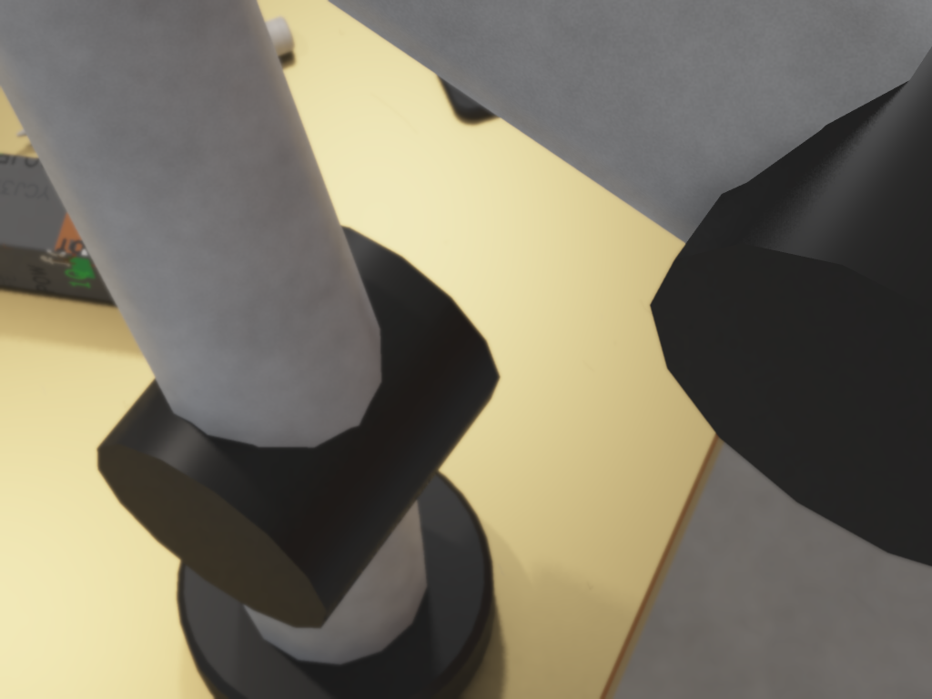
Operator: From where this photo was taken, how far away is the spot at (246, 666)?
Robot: 94.6 centimetres.
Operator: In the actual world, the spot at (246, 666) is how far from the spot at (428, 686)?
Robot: 7.8 centimetres.
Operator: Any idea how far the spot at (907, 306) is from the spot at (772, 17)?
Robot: 7.1 centimetres.
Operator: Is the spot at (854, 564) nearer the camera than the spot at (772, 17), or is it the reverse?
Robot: The spot at (772, 17).
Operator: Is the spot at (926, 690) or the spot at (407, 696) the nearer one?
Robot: The spot at (407, 696).
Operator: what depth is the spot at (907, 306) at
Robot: 42.0 centimetres.
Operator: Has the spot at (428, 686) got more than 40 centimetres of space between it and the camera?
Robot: Yes.
